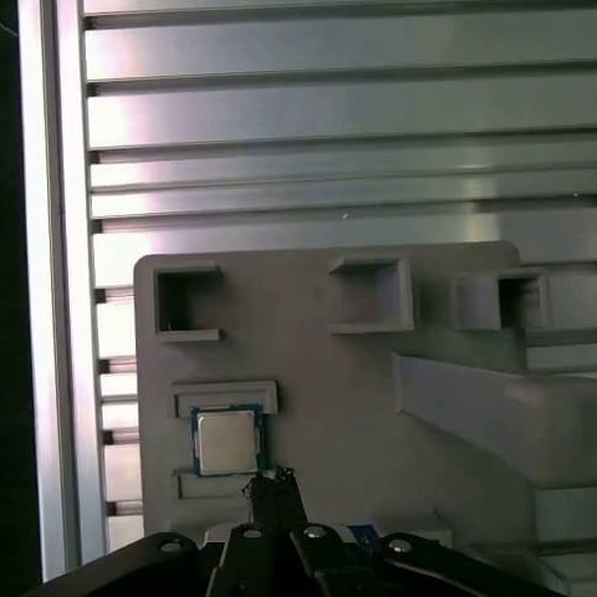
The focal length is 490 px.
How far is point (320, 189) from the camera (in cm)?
28.4
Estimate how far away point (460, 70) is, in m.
0.290
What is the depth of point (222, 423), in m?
0.256
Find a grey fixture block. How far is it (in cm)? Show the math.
Pixel: (484, 292)
Edges: (451, 302), (549, 296)
Apparent size = √((549 - 451)² + (302 - 296)²) = 98 px
Real size ≈ 4.9 cm
Depth = focal length × real size / apparent size = 490 × 4.9 / 98 = 24.5 cm
